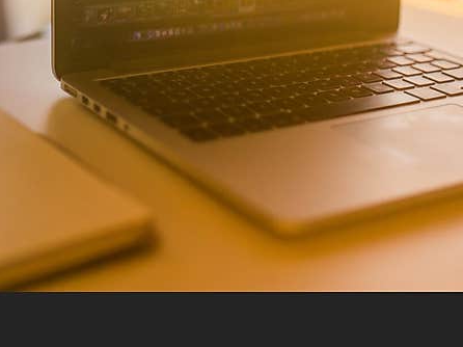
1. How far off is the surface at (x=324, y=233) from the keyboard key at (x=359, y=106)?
0.138 meters
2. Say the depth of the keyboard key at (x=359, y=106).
0.770 meters
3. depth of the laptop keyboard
0.800 meters
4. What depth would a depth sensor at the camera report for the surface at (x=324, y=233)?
0.654 meters
